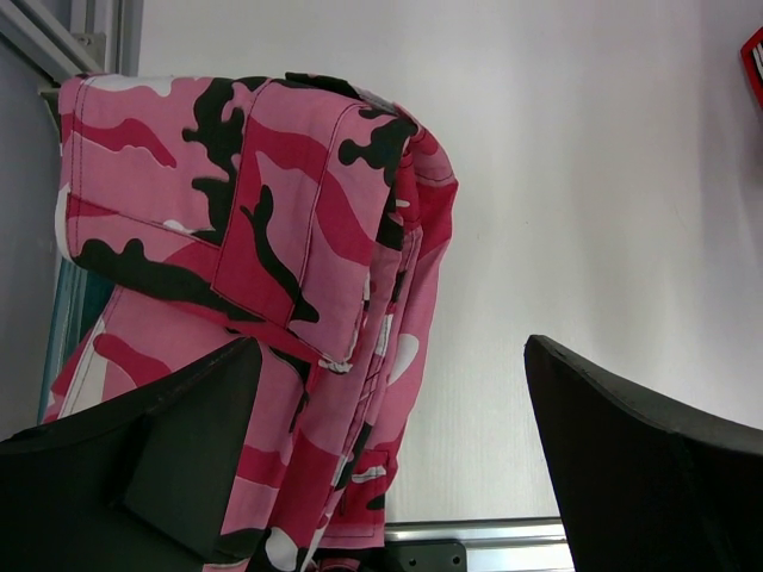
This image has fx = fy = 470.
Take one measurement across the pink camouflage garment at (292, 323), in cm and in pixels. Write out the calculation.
Real size ≈ 24.0 cm
Edge pixels: (101, 315), (428, 329)
Size in pixels = √((428 - 101)² + (329 - 315)²) = 327 px
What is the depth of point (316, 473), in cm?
30.4
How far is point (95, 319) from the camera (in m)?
0.35
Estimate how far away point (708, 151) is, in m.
0.51
